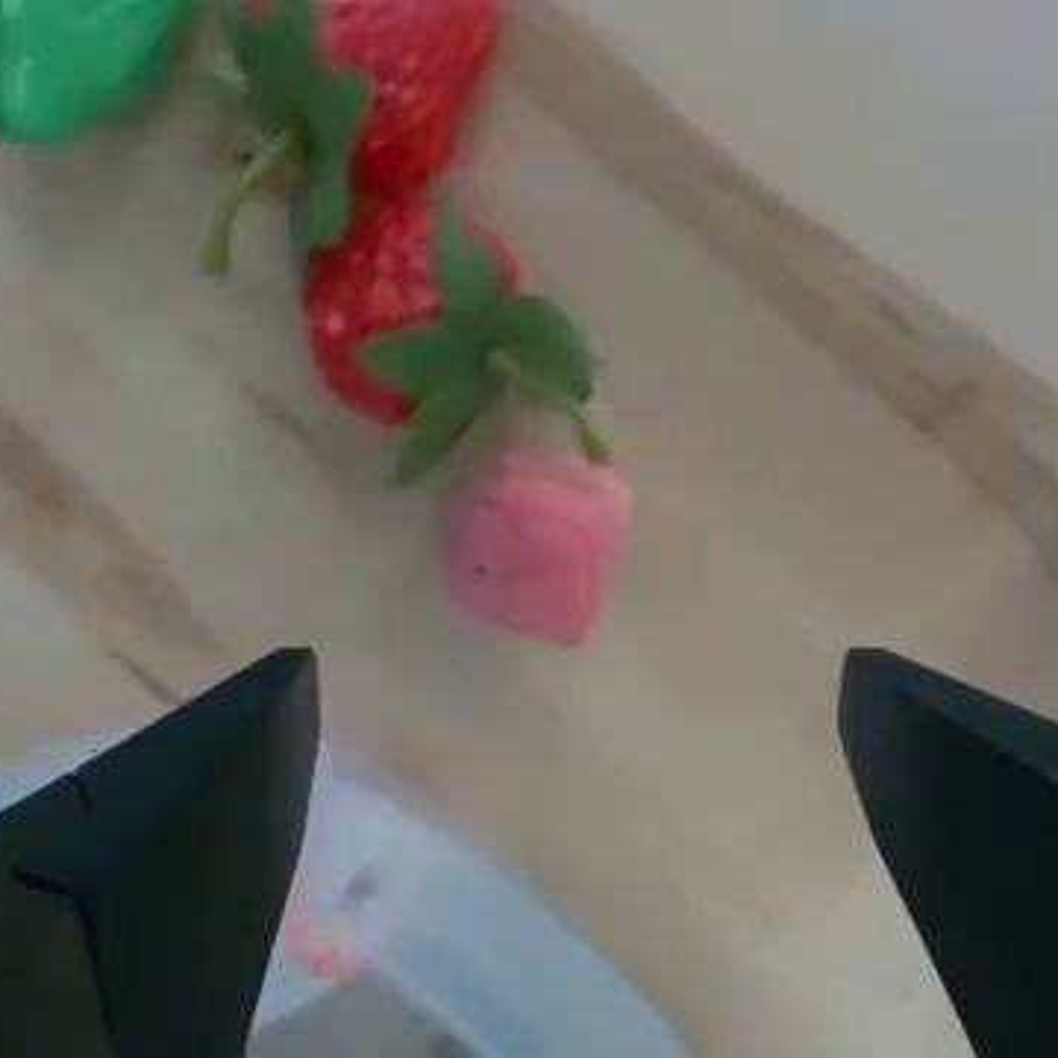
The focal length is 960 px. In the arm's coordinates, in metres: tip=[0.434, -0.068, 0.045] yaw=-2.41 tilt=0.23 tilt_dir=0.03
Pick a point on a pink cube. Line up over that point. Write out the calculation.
Pink cube: pixel (536, 545)
Where the gripper would land: (636, 568)
Error right in the picture ~ -0.014 m
Error up in the picture ~ 0.008 m
Picture right, in the arm's axes = (cos(yaw), sin(yaw)) = (cos(-2.41), sin(-2.41)) = (-0.744, -0.668)
Picture up, in the arm's axes = (-sin(yaw), cos(yaw)) = (0.668, -0.744)
Move = error right * picture right + error up * picture up = -0.014 * (-0.744, -0.668) + 0.008 * (0.668, -0.744) = (0.016, 0.003) m
Target = tip + move = (0.434, -0.068) + (0.016, 0.003) = (0.450, -0.065) m
Length of the move = sqrt(0.016**2 + 0.003**2) = 0.016 m
Lined up before moving (within 0.02 m)? 0.016 < 0.02, so yes
